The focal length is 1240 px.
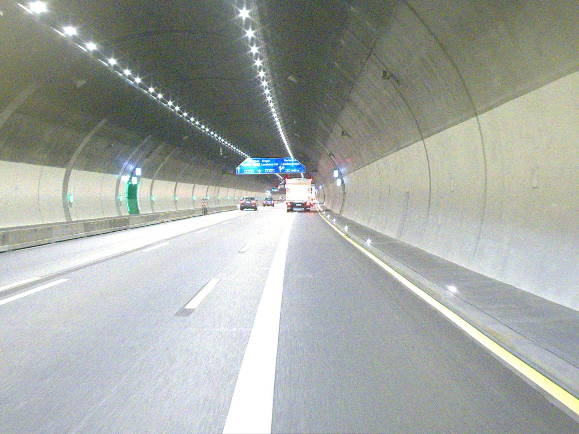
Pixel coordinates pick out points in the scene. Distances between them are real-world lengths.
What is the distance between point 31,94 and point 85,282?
30269 millimetres

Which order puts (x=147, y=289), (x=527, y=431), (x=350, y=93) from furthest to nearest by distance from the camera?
(x=350, y=93) > (x=147, y=289) > (x=527, y=431)

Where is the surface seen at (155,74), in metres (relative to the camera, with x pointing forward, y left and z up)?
(63.53, 6.86, 7.24)

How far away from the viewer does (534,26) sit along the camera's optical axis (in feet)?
55.8

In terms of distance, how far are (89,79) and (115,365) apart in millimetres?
44310

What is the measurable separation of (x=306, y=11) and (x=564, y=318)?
76.5 feet

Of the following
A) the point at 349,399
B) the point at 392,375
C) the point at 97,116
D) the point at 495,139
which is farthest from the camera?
the point at 97,116

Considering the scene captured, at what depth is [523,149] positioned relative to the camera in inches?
820

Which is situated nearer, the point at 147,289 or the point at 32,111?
the point at 147,289

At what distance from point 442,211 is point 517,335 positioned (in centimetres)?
2016

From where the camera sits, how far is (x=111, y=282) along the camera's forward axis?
71.0 feet

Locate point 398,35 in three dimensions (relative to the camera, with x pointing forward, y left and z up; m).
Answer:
(28.35, -2.49, 4.13)

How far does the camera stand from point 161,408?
9.05 m

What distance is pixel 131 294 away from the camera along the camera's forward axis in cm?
1896

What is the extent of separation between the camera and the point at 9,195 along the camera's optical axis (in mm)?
54956

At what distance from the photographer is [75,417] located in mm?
8651

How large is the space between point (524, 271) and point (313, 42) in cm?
2393

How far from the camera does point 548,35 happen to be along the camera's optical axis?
16.8 m

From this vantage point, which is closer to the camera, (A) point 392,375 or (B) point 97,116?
(A) point 392,375

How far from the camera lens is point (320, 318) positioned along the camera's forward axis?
15.7 metres

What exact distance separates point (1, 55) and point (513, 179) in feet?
81.8

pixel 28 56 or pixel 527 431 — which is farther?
pixel 28 56

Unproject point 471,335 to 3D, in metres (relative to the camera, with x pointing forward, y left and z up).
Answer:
(13.69, -2.01, -1.30)
